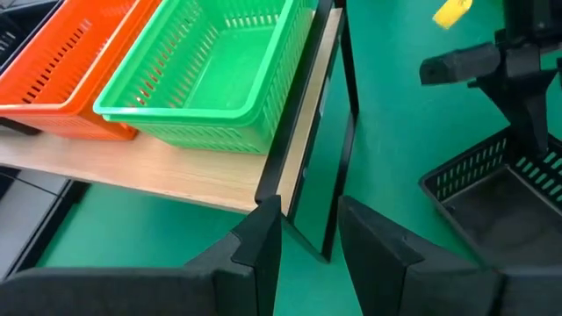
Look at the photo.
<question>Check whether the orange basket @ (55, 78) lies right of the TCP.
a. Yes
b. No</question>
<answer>b</answer>
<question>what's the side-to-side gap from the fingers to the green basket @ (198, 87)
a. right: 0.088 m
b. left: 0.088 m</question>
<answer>b</answer>
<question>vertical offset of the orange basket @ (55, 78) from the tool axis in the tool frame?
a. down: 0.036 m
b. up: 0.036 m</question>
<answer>b</answer>
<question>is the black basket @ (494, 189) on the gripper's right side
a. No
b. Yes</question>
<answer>b</answer>
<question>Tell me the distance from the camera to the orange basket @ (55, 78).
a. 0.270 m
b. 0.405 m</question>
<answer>a</answer>
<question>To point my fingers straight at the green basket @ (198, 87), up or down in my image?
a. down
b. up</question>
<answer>b</answer>
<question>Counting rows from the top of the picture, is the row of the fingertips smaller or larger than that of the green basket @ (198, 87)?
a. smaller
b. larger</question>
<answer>b</answer>
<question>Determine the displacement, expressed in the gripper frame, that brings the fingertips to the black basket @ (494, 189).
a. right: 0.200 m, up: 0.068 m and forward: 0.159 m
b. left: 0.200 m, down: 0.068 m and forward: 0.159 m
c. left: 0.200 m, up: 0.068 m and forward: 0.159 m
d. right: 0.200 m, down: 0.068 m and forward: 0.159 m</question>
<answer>d</answer>
